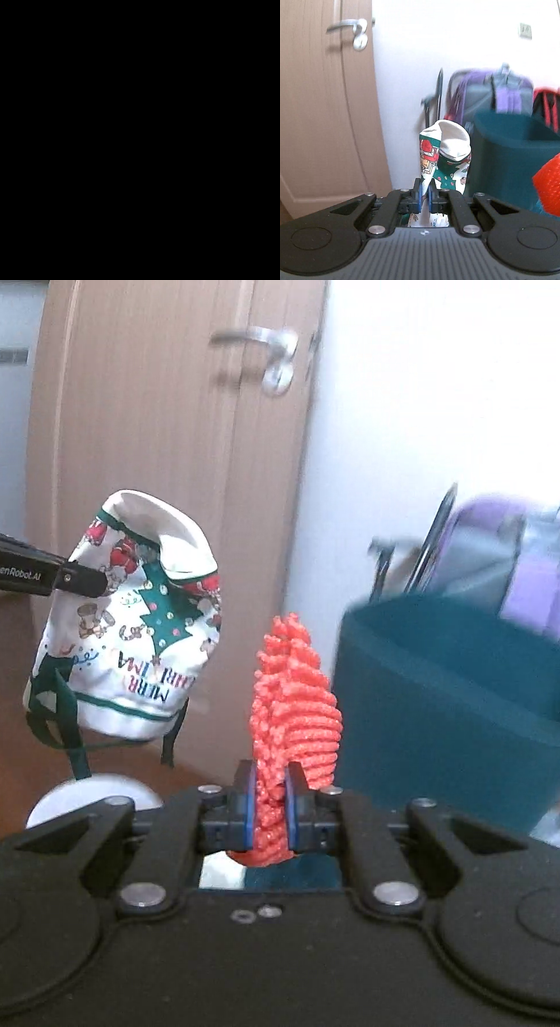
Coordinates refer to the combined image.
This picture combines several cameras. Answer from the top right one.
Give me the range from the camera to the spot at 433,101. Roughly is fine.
68 centimetres.

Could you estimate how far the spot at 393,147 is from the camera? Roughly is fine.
80 centimetres.

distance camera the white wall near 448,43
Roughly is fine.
58 centimetres.

